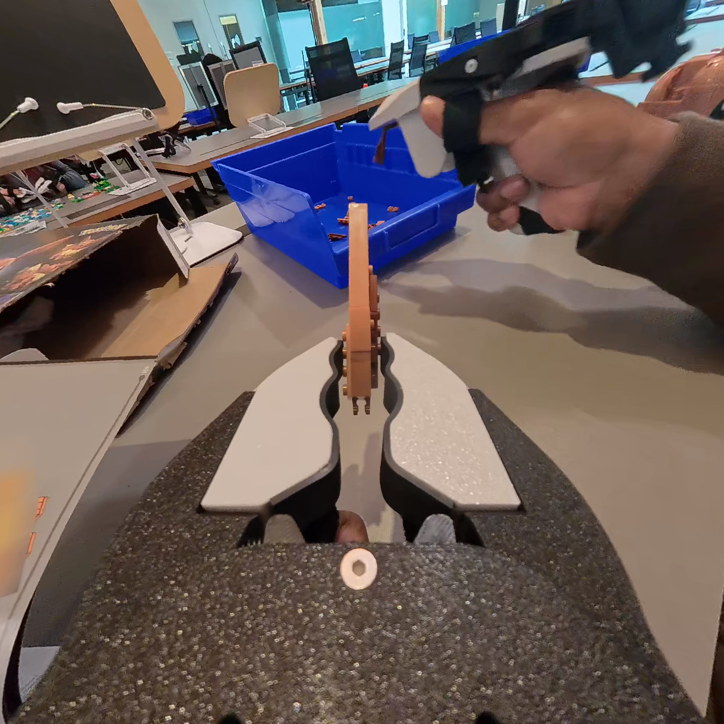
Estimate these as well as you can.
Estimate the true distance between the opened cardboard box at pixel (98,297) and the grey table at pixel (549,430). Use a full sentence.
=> The direct distance between the opened cardboard box at pixel (98,297) and the grey table at pixel (549,430) works out to 0.522 meters.
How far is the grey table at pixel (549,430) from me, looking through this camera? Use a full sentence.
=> The grey table at pixel (549,430) has a depth from the camera of 0.187 meters.
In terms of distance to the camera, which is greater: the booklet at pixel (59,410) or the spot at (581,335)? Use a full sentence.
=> Comparing the booklet at pixel (59,410) with the spot at (581,335), the object at greater depth is the spot at (581,335).
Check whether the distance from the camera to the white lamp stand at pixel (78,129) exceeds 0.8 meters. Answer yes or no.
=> no
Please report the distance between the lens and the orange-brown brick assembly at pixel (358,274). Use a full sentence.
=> The camera is separated from the orange-brown brick assembly at pixel (358,274) by 0.120 meters.
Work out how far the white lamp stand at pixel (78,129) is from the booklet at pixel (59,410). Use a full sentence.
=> The real-world distance between the white lamp stand at pixel (78,129) and the booklet at pixel (59,410) is approximately 0.424 meters.
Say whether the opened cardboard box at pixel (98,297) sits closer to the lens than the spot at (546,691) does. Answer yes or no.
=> no
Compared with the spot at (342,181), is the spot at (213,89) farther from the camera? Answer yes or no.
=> yes
